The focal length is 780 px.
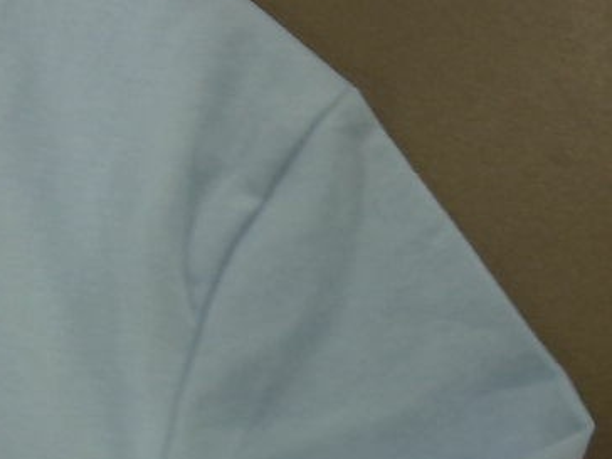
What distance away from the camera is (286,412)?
22.8 cm

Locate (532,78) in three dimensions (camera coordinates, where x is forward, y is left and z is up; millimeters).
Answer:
(242, -66, 44)

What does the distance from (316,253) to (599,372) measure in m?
0.09

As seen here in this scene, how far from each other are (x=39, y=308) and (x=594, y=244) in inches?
6.77

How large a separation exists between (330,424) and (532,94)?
114 mm

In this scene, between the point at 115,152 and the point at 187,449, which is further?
the point at 115,152

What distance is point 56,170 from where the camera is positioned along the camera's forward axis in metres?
0.26

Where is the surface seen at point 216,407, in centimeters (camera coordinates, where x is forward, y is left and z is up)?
(23.1, 2.7, -5.4)

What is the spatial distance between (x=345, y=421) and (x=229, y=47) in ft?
0.40

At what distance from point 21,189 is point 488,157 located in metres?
0.15

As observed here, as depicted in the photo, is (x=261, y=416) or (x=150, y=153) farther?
(x=150, y=153)

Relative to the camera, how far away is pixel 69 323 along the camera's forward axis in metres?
0.25

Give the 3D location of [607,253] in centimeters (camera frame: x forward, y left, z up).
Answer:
(23.0, -8.5, -0.7)

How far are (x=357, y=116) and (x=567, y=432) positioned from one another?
0.358 ft

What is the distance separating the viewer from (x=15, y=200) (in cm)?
25.7

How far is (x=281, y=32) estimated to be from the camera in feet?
0.83

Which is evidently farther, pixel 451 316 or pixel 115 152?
pixel 115 152

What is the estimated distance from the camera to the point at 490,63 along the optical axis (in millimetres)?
244

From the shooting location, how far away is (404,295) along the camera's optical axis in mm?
234

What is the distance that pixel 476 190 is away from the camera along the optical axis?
0.24 metres

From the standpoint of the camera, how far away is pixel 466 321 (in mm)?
230
